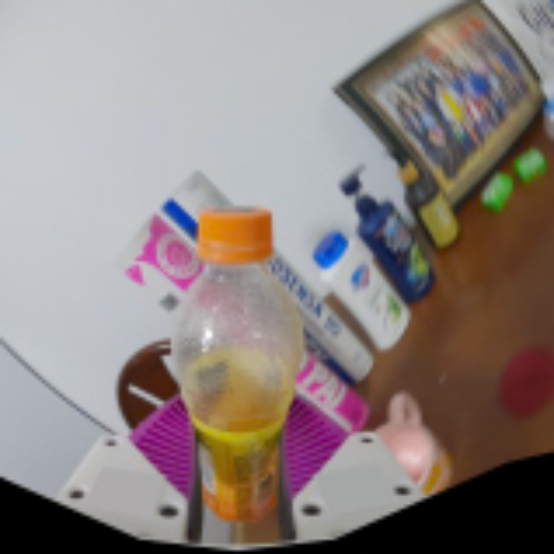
camera-to-small pink cup at pixel x=405, y=426 distance: 26.2 centimetres
nearer the camera, the brown table at pixel x=493, y=304 or the screen at pixel x=447, y=88: The brown table
the blue label at pixel x=378, y=238 / the small pink cup at pixel x=405, y=426 distance: 27.4 centimetres
farther target (the blue label at pixel x=378, y=238, the pink-and-white carton at pixel x=186, y=245): The blue label
camera proximity point x=71, y=423 vs point x=221, y=116: Point x=221, y=116
sensor-to-point x=381, y=290 distance: 44.4 centimetres
closer one (point x=196, y=165, point x=64, y=451): Point x=196, y=165
